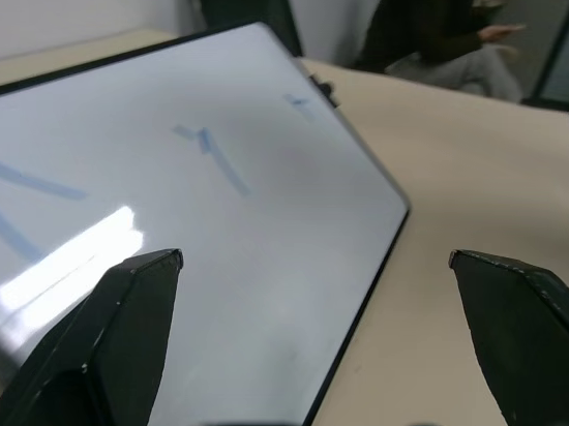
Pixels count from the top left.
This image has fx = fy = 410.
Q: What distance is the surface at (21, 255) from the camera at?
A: Looks like 15.3 cm.
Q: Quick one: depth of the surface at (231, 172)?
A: Depth: 23.9 cm.
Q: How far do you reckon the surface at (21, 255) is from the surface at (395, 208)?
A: It comes to 26.6 cm.
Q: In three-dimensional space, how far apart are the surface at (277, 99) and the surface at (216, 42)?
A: They're about 5.7 cm apart.
